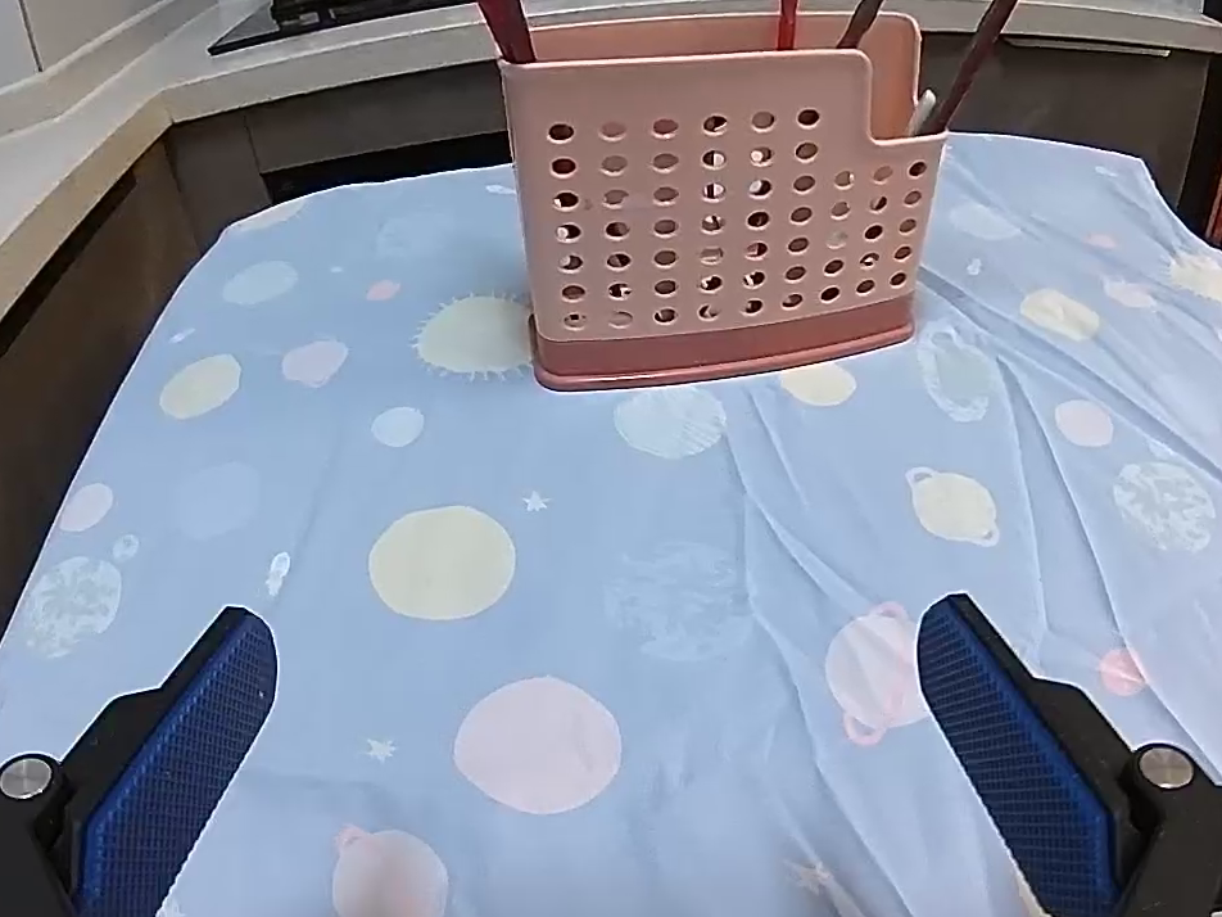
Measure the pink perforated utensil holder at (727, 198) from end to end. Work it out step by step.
True size ≈ 15.9 cm
Endpoints: (714, 17), (746, 373)
Apparent size = √((746 - 714)² + (373 - 17)²) = 357 px
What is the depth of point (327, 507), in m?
0.301
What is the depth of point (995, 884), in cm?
16.6
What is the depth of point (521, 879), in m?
0.185
